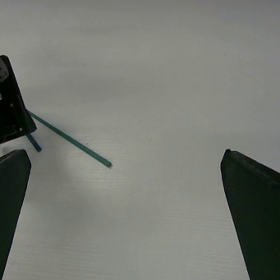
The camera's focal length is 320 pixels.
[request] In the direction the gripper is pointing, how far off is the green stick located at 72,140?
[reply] 20.0 cm
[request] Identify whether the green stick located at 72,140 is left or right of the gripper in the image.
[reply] Left
